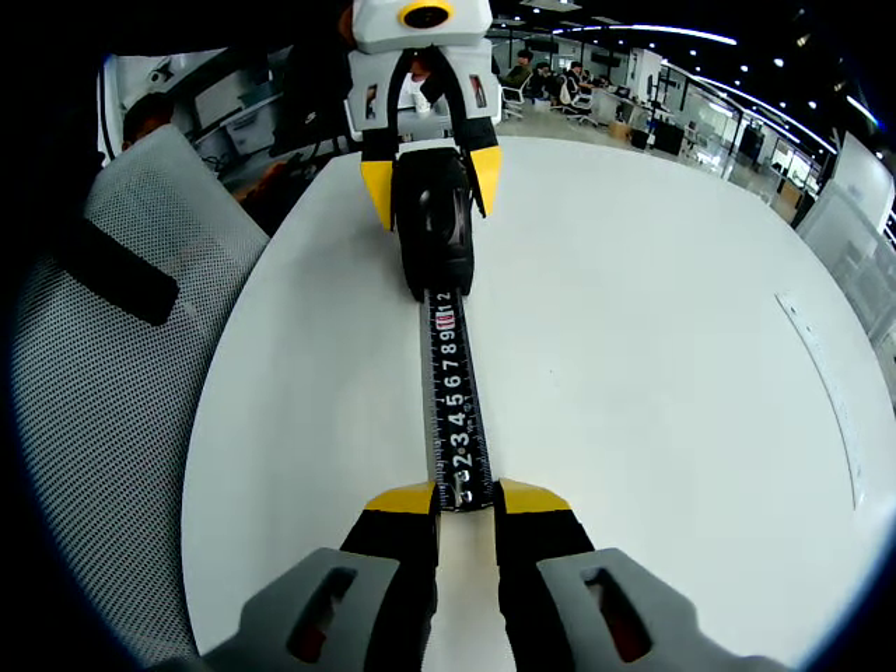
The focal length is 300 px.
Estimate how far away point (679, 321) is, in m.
0.180
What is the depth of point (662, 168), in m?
0.419
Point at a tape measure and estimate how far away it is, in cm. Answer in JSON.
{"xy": [455, 419], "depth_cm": 13.2}
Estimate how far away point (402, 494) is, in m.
0.088
